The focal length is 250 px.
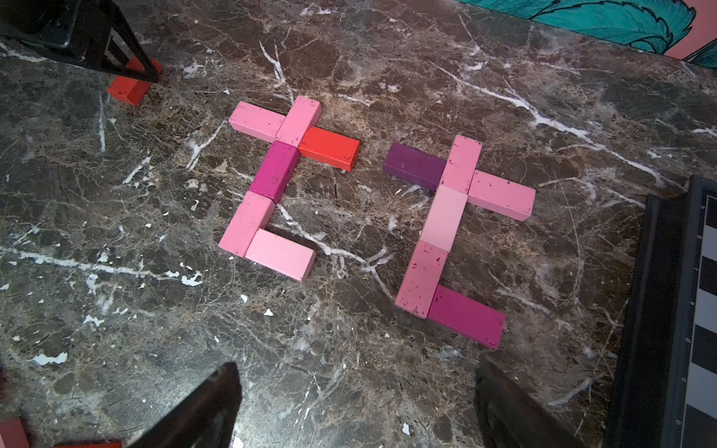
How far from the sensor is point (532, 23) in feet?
1.103

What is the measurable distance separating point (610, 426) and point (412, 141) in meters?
0.290

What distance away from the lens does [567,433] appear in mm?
63

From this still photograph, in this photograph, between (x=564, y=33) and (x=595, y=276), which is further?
(x=564, y=33)

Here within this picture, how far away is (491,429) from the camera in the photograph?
0.083 m

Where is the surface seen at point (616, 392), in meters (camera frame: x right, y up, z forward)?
(0.216, -0.125, 0.207)

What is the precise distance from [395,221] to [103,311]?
0.298 meters

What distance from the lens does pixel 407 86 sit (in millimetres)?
312

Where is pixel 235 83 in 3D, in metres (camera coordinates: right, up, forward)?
(-0.153, 0.175, 0.322)

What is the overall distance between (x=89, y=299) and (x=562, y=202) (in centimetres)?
48.5

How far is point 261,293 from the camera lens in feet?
0.798

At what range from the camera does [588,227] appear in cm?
25.2

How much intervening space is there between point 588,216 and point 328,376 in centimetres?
29.5

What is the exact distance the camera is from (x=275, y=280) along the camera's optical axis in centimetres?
24.7

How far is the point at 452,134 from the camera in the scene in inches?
11.39

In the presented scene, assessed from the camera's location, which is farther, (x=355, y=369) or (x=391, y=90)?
(x=391, y=90)

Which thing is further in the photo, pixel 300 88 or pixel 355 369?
pixel 300 88
